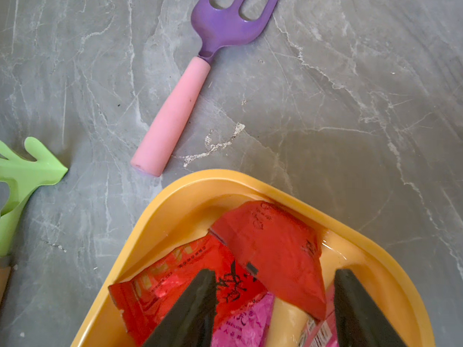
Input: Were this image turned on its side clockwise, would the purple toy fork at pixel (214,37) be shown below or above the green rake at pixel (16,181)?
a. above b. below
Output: b
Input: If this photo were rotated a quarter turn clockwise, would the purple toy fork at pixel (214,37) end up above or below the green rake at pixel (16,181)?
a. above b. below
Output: b
